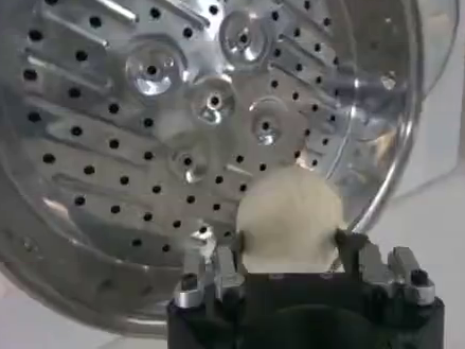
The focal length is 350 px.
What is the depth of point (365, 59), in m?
0.309
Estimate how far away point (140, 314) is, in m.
0.212
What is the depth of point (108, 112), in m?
0.225
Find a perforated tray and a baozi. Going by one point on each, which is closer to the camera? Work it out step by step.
Perforated tray: pixel (146, 118), depth ≈ 24.1 cm
Baozi: pixel (289, 222), depth ≈ 20.0 cm
Comparison: 20.0 < 24.1
Answer: baozi
